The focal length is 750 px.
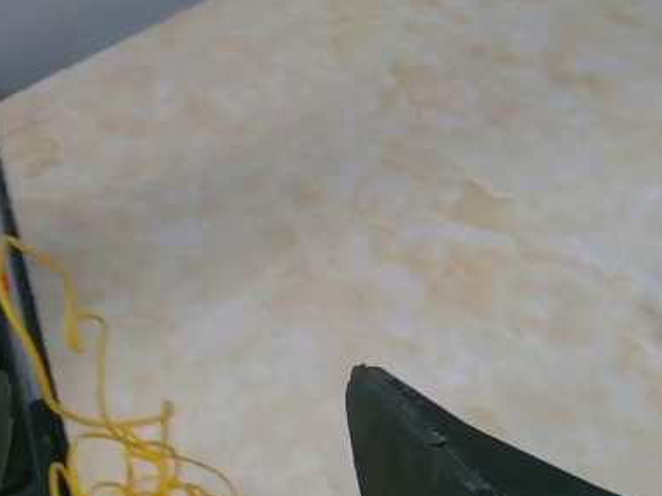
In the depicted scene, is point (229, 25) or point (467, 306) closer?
point (467, 306)

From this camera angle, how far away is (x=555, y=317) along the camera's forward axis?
0.359m

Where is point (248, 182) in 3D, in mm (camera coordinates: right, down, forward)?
(-52, -40, 459)

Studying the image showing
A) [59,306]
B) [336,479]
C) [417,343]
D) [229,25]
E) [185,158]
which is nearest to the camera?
[336,479]

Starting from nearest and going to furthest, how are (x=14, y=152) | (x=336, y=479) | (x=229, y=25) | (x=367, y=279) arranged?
(x=336, y=479)
(x=367, y=279)
(x=14, y=152)
(x=229, y=25)

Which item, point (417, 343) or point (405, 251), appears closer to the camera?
point (417, 343)

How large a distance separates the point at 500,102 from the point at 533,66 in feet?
0.117

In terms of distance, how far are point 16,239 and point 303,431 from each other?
0.247m

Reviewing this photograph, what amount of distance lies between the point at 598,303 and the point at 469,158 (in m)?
0.116

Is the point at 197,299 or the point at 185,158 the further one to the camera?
the point at 185,158

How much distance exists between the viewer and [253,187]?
1.494ft

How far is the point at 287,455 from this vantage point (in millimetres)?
334

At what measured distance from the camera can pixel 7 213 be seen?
0.488 meters

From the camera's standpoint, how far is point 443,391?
1.125 feet

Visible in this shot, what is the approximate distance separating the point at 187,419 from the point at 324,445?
0.226 feet

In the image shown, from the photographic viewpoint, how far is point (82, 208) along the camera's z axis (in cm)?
47.4

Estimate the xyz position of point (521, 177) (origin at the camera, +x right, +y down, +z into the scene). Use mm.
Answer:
(98, -37, 419)

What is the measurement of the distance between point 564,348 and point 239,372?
5.85 inches

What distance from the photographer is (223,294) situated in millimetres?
403

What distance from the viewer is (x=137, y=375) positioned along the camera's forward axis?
378 mm

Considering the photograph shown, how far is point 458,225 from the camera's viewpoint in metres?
0.404

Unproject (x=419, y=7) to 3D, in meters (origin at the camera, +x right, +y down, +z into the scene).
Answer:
(0.058, -0.166, 0.541)

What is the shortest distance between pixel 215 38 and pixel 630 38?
281 millimetres
